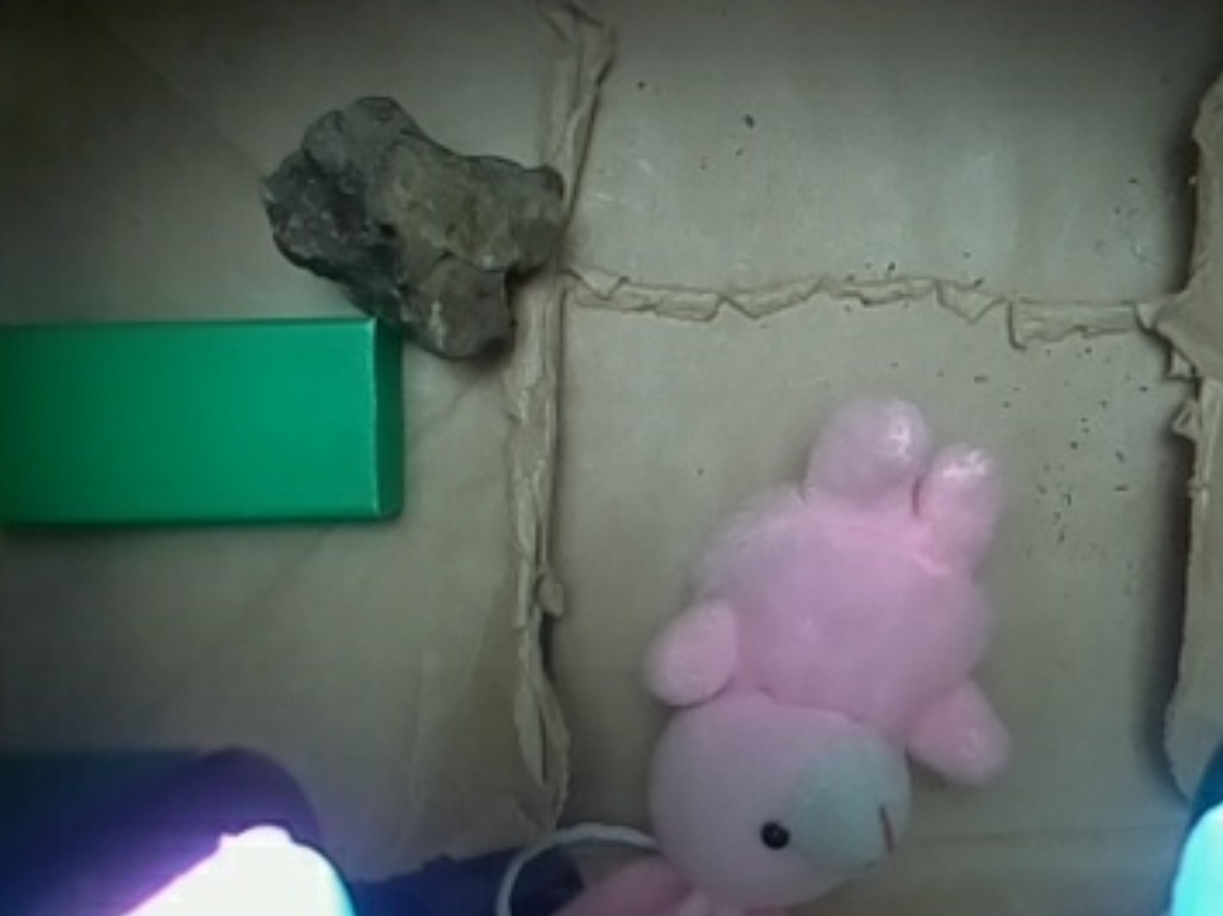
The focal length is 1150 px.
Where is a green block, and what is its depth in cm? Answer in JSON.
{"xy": [101, 423], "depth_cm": 16.8}
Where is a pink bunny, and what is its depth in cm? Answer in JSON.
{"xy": [823, 655], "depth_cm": 16.3}
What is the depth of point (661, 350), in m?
0.190
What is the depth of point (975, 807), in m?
0.192
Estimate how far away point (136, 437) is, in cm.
16.8
